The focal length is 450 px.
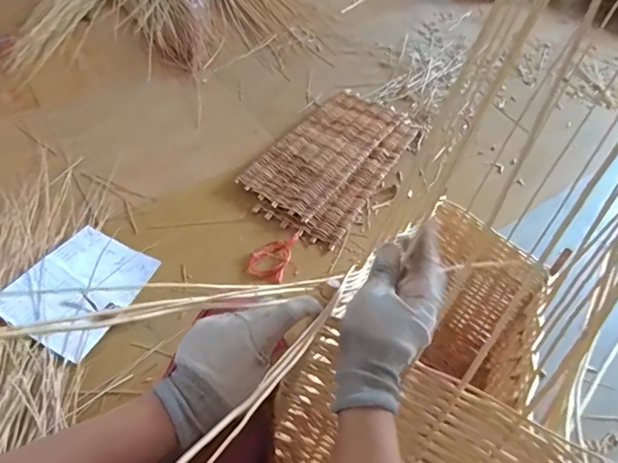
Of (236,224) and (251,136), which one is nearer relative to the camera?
(236,224)

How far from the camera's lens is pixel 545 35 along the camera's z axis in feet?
6.522

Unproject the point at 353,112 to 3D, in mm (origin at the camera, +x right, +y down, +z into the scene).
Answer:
(148, -397, 1498)

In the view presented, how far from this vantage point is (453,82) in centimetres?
166.9

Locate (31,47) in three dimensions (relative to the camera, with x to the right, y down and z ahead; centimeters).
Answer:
(-100.5, -66.8, 162.8)

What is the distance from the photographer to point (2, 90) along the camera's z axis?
1.479 m

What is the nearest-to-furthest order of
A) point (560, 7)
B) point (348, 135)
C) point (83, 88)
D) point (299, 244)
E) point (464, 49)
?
point (299, 244)
point (348, 135)
point (83, 88)
point (464, 49)
point (560, 7)

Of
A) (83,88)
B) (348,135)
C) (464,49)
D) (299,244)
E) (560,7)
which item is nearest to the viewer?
(299,244)

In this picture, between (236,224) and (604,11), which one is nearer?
(236,224)

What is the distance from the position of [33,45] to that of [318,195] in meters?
1.236

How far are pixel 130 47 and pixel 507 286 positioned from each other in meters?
1.542

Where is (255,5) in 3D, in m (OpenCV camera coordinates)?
(-0.246, -1.038, 2.062)

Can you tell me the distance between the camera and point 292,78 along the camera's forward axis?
164.1 centimetres

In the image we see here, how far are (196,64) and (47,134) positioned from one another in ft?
1.862

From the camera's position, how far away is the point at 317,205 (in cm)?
124.7

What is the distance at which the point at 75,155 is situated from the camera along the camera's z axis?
1353mm

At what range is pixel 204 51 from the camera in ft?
5.613

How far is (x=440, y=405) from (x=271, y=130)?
3.896 feet

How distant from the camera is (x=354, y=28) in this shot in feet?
6.266

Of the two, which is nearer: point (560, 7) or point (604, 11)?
point (604, 11)

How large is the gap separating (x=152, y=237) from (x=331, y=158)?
55.9cm

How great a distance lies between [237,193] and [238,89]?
19.59 inches

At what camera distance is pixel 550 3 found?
2053mm
